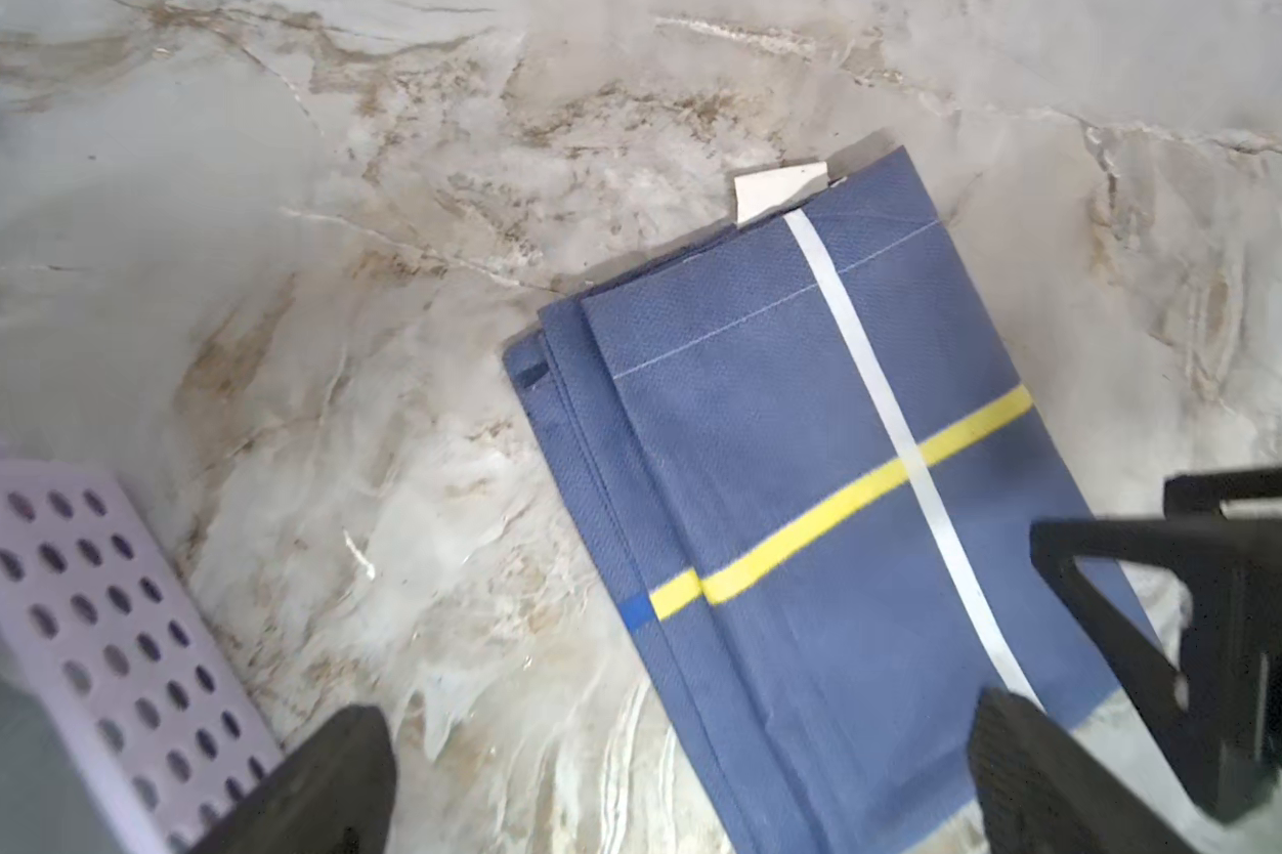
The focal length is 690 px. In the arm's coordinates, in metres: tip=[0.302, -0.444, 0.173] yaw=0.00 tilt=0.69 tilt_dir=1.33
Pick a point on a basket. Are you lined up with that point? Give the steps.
Basket: pixel (105, 609)
Going straight down, the gripper lands at: (600, 575)
Error right in the image ≈ -0.135 m
Error up in the image ≈ 0.000 m
Image right, in the arm's axes = (cos(yaw), sin(yaw)) = (cos(0.00), sin(0.00)) = (1.000, 0.000)
Image up, in the arm's axes = (-sin(yaw), cos(yaw)) = (0.000, 1.000)
Move = error right · image right + error up · image up = -0.135 · (1.000, 0.000) + 0.000 · (0.000, 1.000) = (-0.135, 0.000) m
Target = tip + move = (0.302, -0.444) + (-0.135, 0.000) = (0.167, -0.444) m
Length of the move = √((-0.135)² + 0.000²) = 0.135 m
Lined up (within 0.02 m)? 0.135 ≥ 0.02, so no
